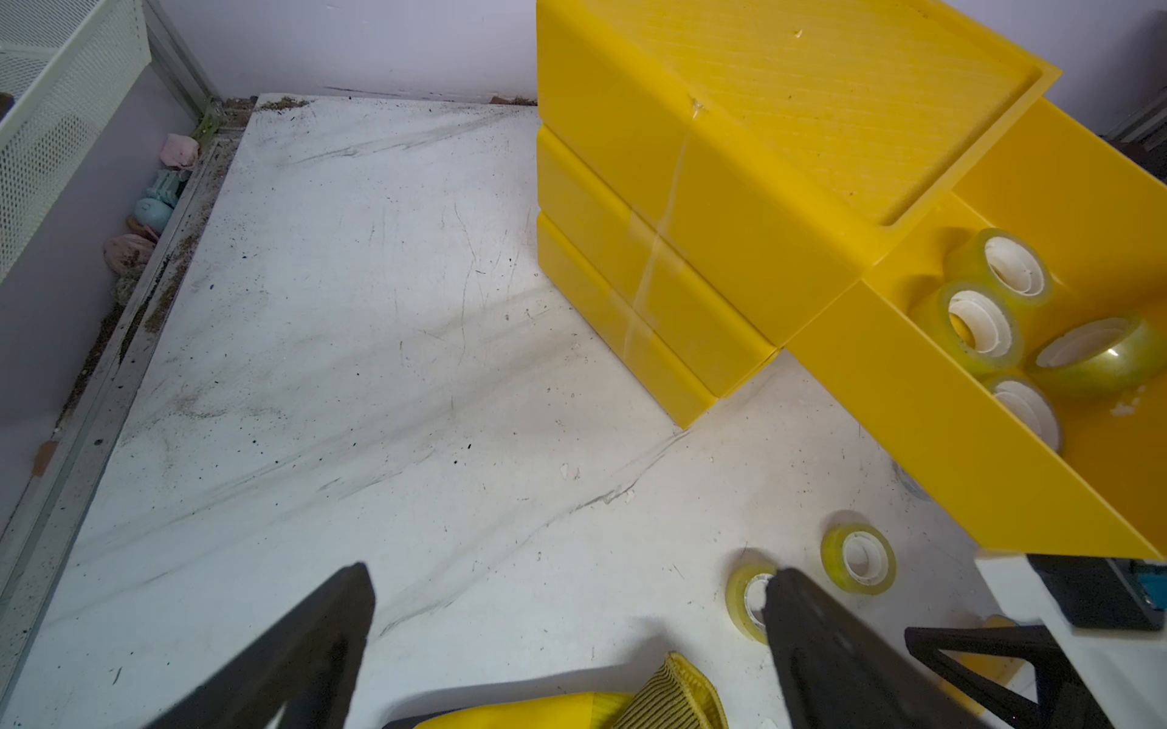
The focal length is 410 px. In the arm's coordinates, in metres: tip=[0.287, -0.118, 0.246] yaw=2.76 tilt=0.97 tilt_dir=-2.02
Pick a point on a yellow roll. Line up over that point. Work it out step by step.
Yellow roll: pixel (857, 550)
Spot straight below the gripper: (545, 596)
Error right in the image ≈ 0.245 m
Error up in the image ≈ 0.028 m
Image right, in the arm's axes = (cos(yaw), sin(yaw)) = (cos(2.76), sin(2.76)) = (-0.928, 0.372)
Image up, in the arm's axes = (-sin(yaw), cos(yaw)) = (-0.372, -0.928)
Move = error right × image right + error up × image up = 0.245 × (-0.928, 0.372) + 0.028 × (-0.372, -0.928) = (-0.238, 0.065) m
Target = tip + move = (0.287, -0.118) + (-0.238, 0.065) = (0.049, -0.053) m
Distance to move = √((-0.238)² + 0.065²) = 0.247 m
Lined up to begin with (within 0.02 m)? 0.247 ≥ 0.02, so no
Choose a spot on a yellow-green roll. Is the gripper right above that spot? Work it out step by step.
Yellow-green roll: pixel (994, 259)
Spot straight below the gripper: (545, 596)
Error right in the image ≈ 0.252 m
Error up in the image ≈ 0.161 m
Image right, in the arm's axes = (cos(yaw), sin(yaw)) = (cos(2.76), sin(2.76)) = (-0.928, 0.372)
Image up, in the arm's axes = (-sin(yaw), cos(yaw)) = (-0.372, -0.928)
Move = error right × image right + error up × image up = 0.252 × (-0.928, 0.372) + 0.161 × (-0.372, -0.928) = (-0.294, -0.056) m
Target = tip + move = (0.287, -0.118) + (-0.294, -0.056) = (-0.007, -0.174) m
Distance to move = √((-0.294)² + (-0.056)²) = 0.299 m
Lined up (within 0.02 m)? 0.299 ≥ 0.02, so no
